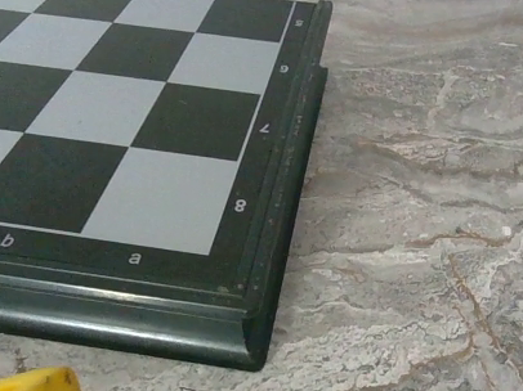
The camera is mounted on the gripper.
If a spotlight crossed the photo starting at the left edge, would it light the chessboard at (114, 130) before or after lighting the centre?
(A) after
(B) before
B

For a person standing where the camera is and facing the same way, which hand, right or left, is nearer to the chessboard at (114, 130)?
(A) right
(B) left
B

